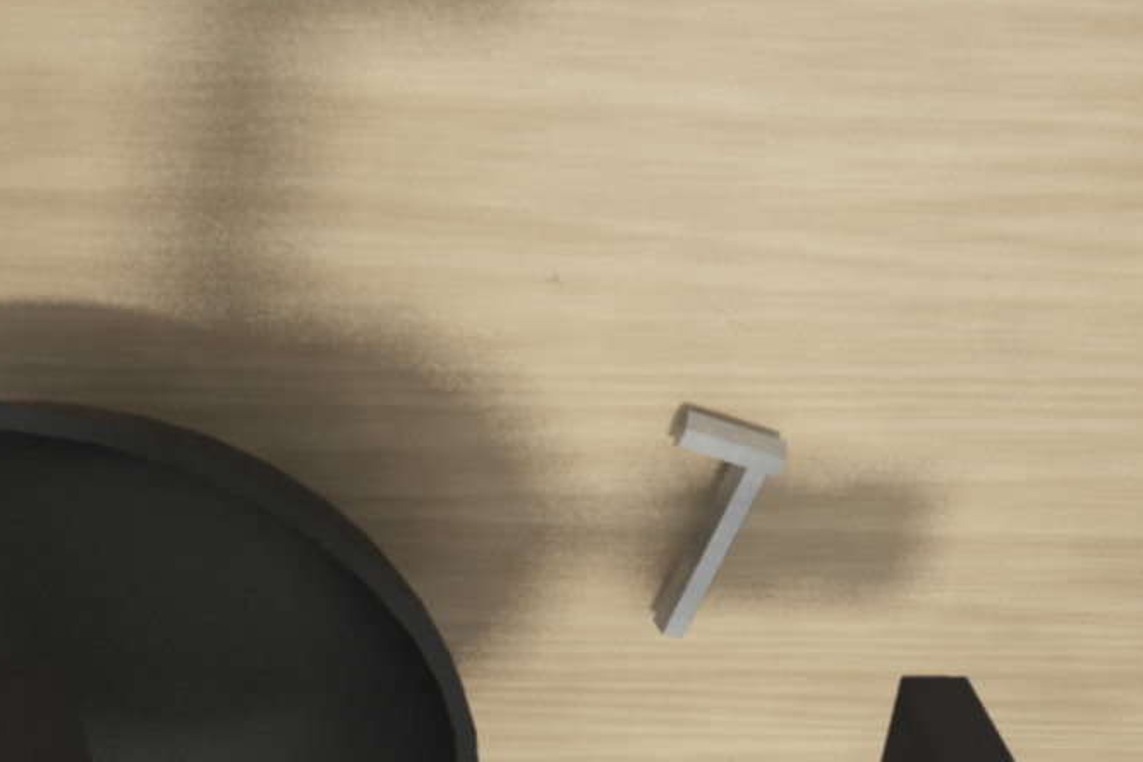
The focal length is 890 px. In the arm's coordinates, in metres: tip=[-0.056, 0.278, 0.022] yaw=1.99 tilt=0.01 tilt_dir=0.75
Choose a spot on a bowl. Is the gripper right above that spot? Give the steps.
Bowl: pixel (145, 592)
Where the gripper would land: (513, 528)
Gap right in the image ≈ -0.059 m
Gap up in the image ≈ -0.012 m
Image right, in the arm's axes = (cos(yaw), sin(yaw)) = (cos(1.99), sin(1.99)) = (-0.407, 0.913)
Image up, in the arm's axes = (-sin(yaw), cos(yaw)) = (-0.913, -0.407)
Move = gap right · image right + gap up · image up = -0.059 · (-0.407, 0.913) + (-0.012) · (-0.913, -0.407) = (0.035, -0.049) m
Target = tip + move = (-0.056, 0.278) + (0.035, -0.049) = (-0.021, 0.229) m
Length of the move = √(0.035² + (-0.049)²) = 0.060 m
Lined up (within 0.02 m)? 0.060 ≥ 0.02, so no
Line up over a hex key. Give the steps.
Hex key: pixel (723, 510)
Where the gripper would land: (513, 528)
Gap right in the image ≈ 0.033 m
Gap up in the image ≈ 0.008 m
Image right, in the arm's axes = (cos(yaw), sin(yaw)) = (cos(1.99), sin(1.99)) = (-0.407, 0.913)
Image up, in the arm's axes = (-sin(yaw), cos(yaw)) = (-0.913, -0.407)
Move = gap right · image right + gap up · image up = 0.033 · (-0.407, 0.913) + 0.008 · (-0.913, -0.407) = (-0.021, 0.027) m
Target = tip + move = (-0.056, 0.278) + (-0.021, 0.027) = (-0.077, 0.305) m
Length of the move = √((-0.021)² + 0.027²) = 0.034 m
Lined up already (within 0.02 m)? 0.034 ≥ 0.02, so no
